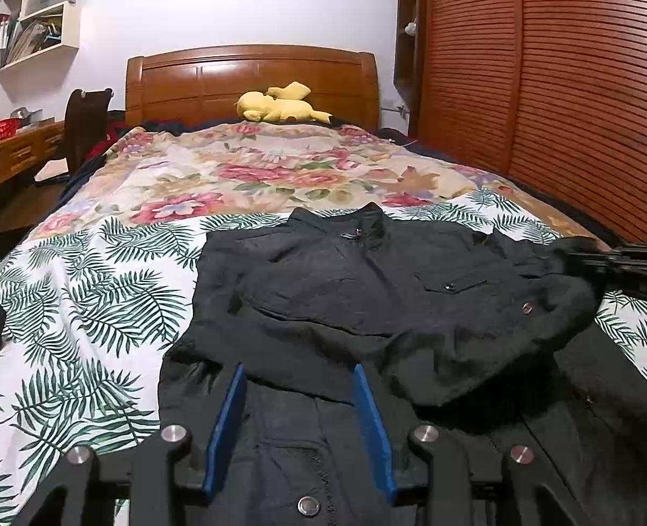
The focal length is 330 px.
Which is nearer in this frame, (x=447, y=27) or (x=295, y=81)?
(x=447, y=27)

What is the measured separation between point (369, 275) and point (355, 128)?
4.647ft

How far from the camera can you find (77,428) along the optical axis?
188 mm

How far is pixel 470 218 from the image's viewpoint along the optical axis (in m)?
0.684

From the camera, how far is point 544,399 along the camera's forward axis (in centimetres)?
23.7

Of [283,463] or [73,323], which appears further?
[73,323]

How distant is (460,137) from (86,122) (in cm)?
160.0

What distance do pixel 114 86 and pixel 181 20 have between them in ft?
1.797

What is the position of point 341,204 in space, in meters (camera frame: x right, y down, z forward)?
(0.040, -0.131, 0.732)

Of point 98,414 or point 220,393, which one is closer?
point 220,393

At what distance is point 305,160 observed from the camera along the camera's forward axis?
113.6 centimetres

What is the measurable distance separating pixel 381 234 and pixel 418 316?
0.214m

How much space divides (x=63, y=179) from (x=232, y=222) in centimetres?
112.0

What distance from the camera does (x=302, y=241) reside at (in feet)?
1.682

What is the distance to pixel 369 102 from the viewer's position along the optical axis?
6.142 ft

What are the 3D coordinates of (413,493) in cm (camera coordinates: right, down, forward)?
(2.2, 5.3, 6.1)

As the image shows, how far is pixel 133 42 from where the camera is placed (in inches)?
53.39

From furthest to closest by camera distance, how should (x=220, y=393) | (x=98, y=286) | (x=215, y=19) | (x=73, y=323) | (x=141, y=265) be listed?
(x=215, y=19), (x=141, y=265), (x=98, y=286), (x=73, y=323), (x=220, y=393)

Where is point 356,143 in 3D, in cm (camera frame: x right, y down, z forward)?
(16.0, -55.8, 147.7)

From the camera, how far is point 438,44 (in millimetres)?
1353

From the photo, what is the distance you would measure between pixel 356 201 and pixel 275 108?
1.063m

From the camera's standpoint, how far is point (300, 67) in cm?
166.9

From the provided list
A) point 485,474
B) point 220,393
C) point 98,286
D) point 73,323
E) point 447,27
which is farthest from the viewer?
point 447,27
